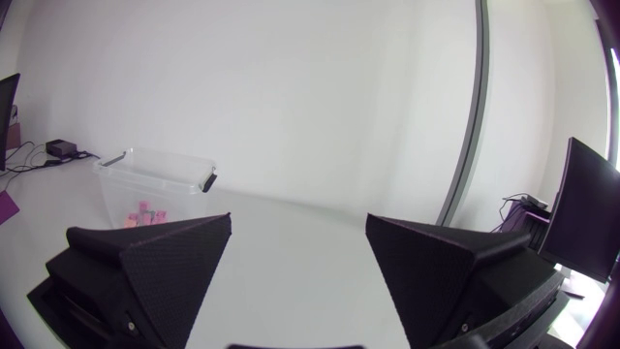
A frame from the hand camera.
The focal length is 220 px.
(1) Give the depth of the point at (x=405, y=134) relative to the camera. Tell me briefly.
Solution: Close to 780 mm.
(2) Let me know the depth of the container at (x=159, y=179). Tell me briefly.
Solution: About 352 mm.
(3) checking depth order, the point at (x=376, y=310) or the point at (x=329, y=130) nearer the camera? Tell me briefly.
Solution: I'd say the point at (x=376, y=310).
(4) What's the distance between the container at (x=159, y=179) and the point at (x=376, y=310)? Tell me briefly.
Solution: approx 502 mm
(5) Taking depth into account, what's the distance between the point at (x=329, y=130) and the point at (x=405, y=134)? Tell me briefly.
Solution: ~301 mm
